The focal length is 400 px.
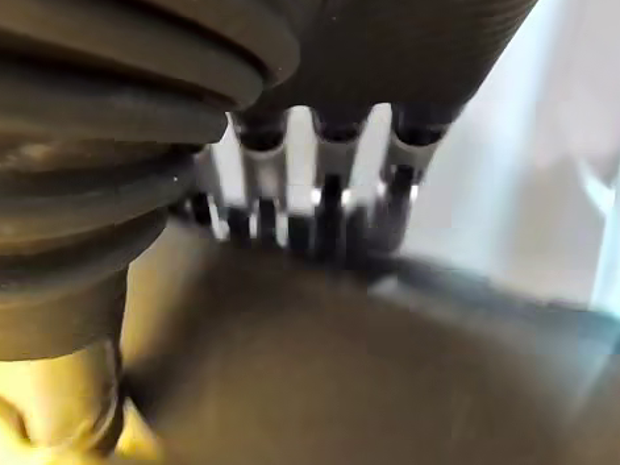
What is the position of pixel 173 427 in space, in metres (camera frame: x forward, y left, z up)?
(0.103, 0.038, -0.054)

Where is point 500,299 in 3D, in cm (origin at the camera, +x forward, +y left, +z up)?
(11.2, -5.2, -1.9)

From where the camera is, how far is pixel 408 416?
0.10 m

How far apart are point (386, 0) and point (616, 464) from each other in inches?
3.98

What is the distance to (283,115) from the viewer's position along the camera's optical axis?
11.0 centimetres

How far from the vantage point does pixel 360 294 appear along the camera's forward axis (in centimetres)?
11.5

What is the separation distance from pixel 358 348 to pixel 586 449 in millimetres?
52

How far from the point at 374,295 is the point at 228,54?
0.08 meters

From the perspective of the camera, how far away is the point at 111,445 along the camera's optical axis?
0.12m

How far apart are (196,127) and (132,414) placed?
0.302 ft

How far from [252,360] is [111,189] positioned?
0.06 metres

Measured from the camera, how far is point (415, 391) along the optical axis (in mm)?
100

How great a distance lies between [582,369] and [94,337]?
4.89 inches

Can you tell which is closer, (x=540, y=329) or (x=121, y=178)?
(x=121, y=178)

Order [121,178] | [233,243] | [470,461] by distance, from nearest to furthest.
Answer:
[121,178], [470,461], [233,243]

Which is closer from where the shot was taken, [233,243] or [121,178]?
[121,178]

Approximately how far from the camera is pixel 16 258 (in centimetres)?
6.9

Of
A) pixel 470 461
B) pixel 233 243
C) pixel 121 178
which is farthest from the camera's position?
pixel 233 243

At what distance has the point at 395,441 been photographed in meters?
0.10

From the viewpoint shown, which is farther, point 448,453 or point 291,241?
point 291,241

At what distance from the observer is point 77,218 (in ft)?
0.20

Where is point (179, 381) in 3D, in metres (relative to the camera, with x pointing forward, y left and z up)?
(0.108, 0.037, -0.043)

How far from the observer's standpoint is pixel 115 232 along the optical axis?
7.3cm
